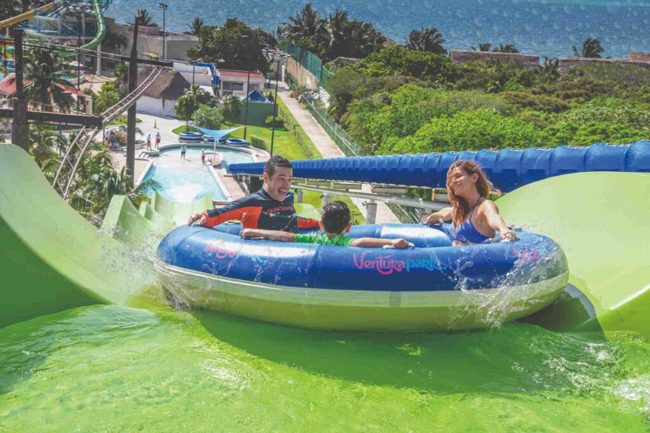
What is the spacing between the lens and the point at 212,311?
609 centimetres

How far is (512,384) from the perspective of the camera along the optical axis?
491 centimetres

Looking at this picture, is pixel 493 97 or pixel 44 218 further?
pixel 493 97

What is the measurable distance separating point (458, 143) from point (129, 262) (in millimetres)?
17955

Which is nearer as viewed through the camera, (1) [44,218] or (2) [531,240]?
(2) [531,240]

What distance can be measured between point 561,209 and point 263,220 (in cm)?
351

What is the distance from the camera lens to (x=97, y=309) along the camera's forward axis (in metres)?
6.19

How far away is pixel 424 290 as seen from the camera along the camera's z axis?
5242 millimetres

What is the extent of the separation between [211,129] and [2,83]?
14.4 meters

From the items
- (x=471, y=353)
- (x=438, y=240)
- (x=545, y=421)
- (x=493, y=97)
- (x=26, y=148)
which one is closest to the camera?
(x=545, y=421)

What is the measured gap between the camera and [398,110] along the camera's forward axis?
32250mm

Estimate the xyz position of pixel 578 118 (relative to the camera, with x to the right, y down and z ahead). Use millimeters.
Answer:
(11902, -4603, 29406)

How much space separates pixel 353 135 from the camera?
3734 centimetres

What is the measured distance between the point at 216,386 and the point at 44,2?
251ft

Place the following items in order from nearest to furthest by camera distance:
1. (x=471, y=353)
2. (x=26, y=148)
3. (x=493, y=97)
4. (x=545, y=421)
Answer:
(x=545, y=421) → (x=471, y=353) → (x=26, y=148) → (x=493, y=97)

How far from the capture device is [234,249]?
5.69 metres

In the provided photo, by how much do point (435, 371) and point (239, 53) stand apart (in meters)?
65.4

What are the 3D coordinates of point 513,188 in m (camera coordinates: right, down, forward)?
(3.09, -0.46, 10.25)

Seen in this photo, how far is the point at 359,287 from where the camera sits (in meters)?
5.29

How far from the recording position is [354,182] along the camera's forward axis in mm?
13578

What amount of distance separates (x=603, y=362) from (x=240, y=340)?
3079 mm

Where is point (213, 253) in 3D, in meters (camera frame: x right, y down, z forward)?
(-1.02, 0.33, 5.75)

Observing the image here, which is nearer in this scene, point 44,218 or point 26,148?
point 44,218
